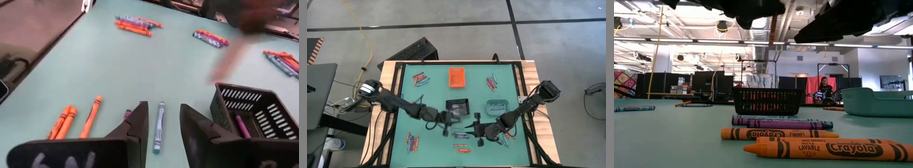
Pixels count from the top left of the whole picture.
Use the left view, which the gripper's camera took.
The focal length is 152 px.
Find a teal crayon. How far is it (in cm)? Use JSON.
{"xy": [159, 126], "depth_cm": 22.3}
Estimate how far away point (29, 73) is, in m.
0.240
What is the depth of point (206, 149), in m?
0.064
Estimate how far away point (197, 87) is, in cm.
30.1
